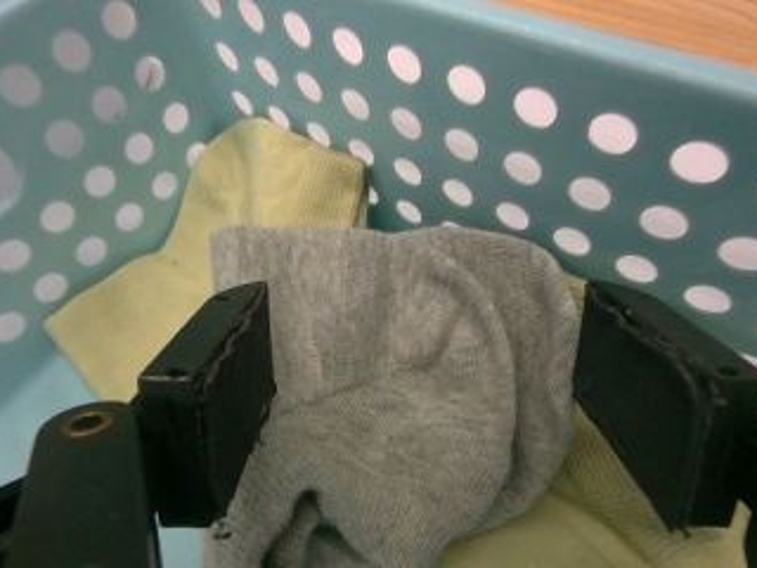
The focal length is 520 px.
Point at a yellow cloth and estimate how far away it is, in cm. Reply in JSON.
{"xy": [270, 181], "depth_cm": 14.5}
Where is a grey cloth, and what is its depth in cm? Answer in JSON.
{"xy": [415, 434], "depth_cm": 11.0}
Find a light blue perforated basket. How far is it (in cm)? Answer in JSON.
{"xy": [687, 171], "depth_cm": 9.0}
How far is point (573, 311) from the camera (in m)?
0.109
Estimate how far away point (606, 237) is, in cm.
11.1
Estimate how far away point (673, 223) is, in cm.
9.9
